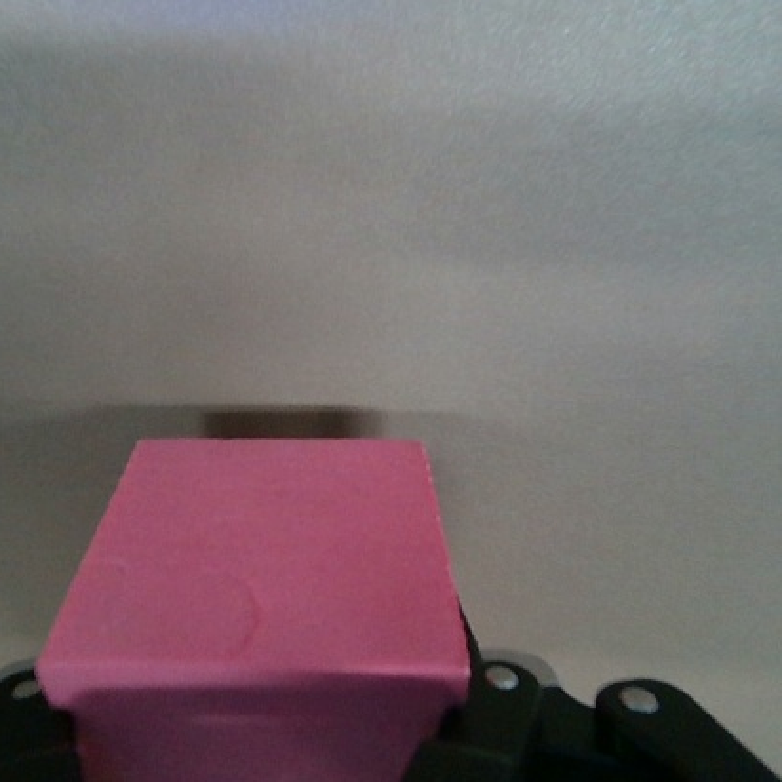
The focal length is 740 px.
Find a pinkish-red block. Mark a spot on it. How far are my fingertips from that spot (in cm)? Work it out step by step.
Where the fingertips would meet: at (285, 604), depth: about 16.4 cm
Pinkish-red block: at (259, 632), depth: about 10.5 cm
Forward = object depth - fingertip depth = 10.5 - 16.4 = -5.9 cm
Right of the fingertips: about 0.0 cm
Down from the fingertips: about -1.7 cm
Distance = sqrt(forward^2 + right^2 + down^2) = sqrt((-5.9)^2 + 0.0^2 + (-1.7)^2) = 6.1 cm
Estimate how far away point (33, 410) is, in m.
0.171
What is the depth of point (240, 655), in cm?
10.1
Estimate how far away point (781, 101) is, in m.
0.147
